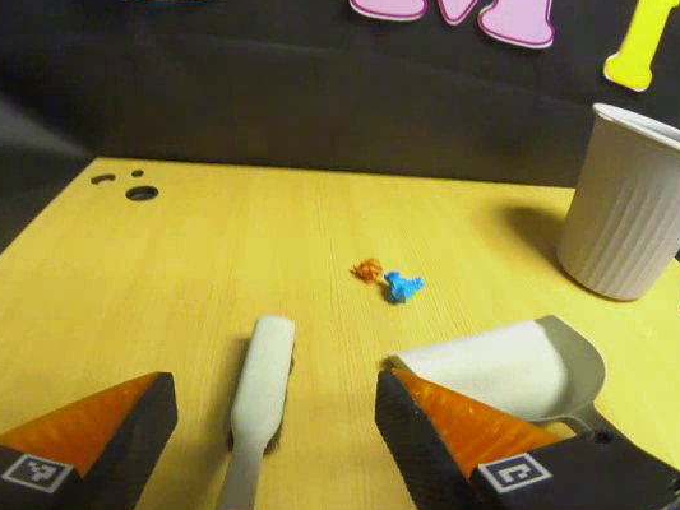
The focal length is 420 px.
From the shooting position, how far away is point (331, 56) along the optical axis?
53.7cm

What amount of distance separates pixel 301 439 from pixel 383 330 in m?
0.16

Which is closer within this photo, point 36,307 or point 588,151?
point 36,307

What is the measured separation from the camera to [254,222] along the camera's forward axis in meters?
0.54

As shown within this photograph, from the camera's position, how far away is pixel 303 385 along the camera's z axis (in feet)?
1.12

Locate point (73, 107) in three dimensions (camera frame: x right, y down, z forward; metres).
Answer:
(-0.425, -0.262, 0.513)

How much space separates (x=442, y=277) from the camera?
0.50m

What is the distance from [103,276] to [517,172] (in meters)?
0.74

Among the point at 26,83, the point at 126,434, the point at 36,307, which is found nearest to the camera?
the point at 126,434

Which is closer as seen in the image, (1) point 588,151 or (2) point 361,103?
(1) point 588,151

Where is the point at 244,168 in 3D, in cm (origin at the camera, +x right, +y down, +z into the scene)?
(-16.3, -16.7, 67.0)

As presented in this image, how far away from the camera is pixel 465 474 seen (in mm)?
86

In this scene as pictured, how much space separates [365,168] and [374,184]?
35 mm

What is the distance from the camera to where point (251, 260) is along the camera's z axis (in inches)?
18.76

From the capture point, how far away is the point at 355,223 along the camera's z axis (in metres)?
0.58

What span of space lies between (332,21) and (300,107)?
0.542 ft

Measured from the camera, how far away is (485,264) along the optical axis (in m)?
0.53
